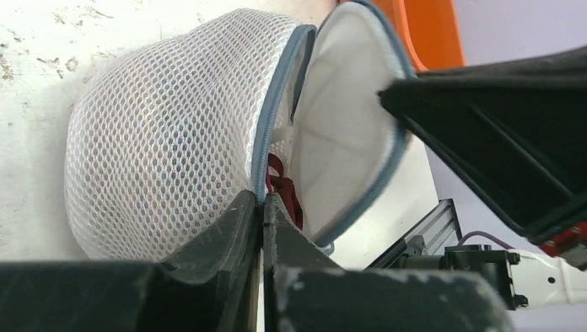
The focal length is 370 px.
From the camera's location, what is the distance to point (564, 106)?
0.445ft

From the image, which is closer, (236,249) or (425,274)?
(425,274)

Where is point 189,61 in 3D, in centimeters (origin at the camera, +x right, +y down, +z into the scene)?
(-5.2, -5.2, 17.9)

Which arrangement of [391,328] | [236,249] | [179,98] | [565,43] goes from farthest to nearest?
1. [565,43]
2. [179,98]
3. [236,249]
4. [391,328]

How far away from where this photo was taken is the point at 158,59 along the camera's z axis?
0.185m

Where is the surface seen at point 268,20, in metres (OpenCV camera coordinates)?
(-0.012, -0.072, 0.178)

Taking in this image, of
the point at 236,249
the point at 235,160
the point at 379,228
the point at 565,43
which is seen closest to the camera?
the point at 236,249

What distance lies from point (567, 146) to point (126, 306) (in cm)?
16.1

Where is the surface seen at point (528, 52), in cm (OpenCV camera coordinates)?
(41.7, -20.2, 66.2)

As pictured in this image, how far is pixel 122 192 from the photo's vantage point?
0.558 feet

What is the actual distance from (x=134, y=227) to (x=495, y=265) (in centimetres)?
42.0

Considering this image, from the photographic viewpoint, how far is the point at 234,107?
0.502ft

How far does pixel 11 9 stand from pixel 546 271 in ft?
1.773

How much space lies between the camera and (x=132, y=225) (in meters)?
0.172

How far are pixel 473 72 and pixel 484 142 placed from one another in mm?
29

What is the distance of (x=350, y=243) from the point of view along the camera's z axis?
0.462 m

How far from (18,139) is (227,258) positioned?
0.191m

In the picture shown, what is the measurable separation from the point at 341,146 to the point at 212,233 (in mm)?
107

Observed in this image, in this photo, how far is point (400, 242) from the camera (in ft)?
1.862

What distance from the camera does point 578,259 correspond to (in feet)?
0.456

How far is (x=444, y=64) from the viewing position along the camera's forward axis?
67.2 centimetres

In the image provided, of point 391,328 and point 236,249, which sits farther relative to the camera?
point 236,249
